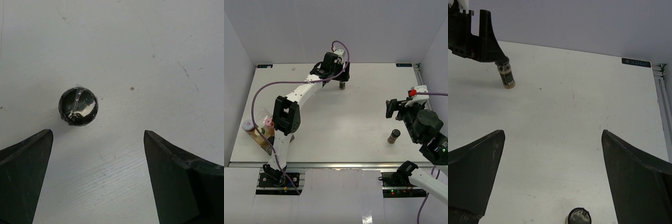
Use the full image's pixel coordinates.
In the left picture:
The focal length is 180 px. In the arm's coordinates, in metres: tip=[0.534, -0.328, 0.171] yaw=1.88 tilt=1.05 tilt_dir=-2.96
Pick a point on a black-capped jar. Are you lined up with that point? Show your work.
Black-capped jar: at (78, 106)
Going straight down, the gripper lands at: (80, 137)
Gap right in the image ≈ -0.013 m
Gap up in the image ≈ 0.029 m
Image right, in the arm's axes = (cos(yaw), sin(yaw)) = (cos(1.88), sin(1.88)) = (-0.304, 0.953)
Image up, in the arm's axes = (-sin(yaw), cos(yaw)) = (-0.953, -0.304)
Move = gap right · image right + gap up · image up = -0.013 · (-0.304, 0.953) + 0.029 · (-0.953, -0.304) = (-0.024, -0.021) m
Target = tip + move = (0.534, -0.328) + (-0.024, -0.021) = (0.510, -0.349) m
Distance to move = √((-0.024)² + (-0.021)²) = 0.032 m
Lined up (within 0.02 m)? 0.032 ≥ 0.02, so no
